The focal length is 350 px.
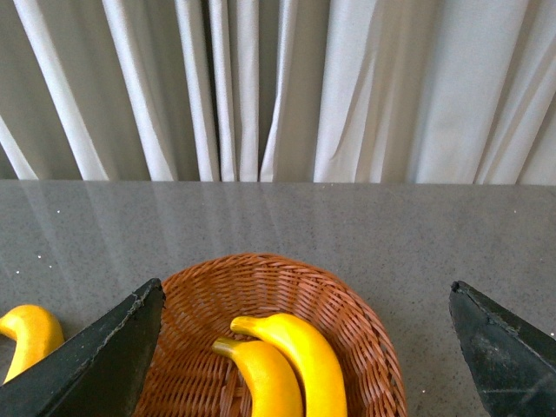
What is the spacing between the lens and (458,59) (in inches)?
19.44

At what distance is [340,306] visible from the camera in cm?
32.2

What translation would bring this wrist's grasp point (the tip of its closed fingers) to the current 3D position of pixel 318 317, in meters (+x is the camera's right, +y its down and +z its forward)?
(0.032, 0.081, 0.241)

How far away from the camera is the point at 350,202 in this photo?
0.58m

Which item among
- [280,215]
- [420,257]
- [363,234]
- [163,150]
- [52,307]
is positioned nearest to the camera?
[52,307]

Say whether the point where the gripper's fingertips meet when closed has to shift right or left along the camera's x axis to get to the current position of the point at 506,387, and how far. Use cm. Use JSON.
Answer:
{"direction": "right", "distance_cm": 4.4}

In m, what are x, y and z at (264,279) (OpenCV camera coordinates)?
(-0.014, 0.070, 0.365)

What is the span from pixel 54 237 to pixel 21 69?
1.012 feet

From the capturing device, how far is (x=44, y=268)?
1.488 ft

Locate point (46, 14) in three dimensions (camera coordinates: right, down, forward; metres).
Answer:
(-0.341, -0.292, 0.505)

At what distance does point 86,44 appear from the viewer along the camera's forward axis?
21.98 inches

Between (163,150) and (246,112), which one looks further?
(163,150)

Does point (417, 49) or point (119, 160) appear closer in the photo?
point (417, 49)

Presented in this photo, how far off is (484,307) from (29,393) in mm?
97

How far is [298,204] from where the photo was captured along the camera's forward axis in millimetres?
579

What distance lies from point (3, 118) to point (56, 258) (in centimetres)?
30.7

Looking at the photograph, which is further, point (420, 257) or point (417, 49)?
point (417, 49)

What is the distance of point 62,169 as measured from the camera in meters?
0.69

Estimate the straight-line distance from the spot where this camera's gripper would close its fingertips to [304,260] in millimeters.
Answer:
363

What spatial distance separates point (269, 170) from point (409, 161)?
0.25m

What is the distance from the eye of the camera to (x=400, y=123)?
573 mm

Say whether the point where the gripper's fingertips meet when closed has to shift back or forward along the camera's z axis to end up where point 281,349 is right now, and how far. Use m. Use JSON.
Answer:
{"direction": "forward", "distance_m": 0.202}

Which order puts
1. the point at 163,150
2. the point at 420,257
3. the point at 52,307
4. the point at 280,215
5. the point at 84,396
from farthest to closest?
1. the point at 163,150
2. the point at 280,215
3. the point at 420,257
4. the point at 52,307
5. the point at 84,396

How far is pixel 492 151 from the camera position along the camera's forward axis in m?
0.57

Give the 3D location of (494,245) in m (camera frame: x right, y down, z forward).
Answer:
(0.302, 0.046, 0.478)

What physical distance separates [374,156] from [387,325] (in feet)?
1.06

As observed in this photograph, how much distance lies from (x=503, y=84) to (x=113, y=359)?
0.60 meters
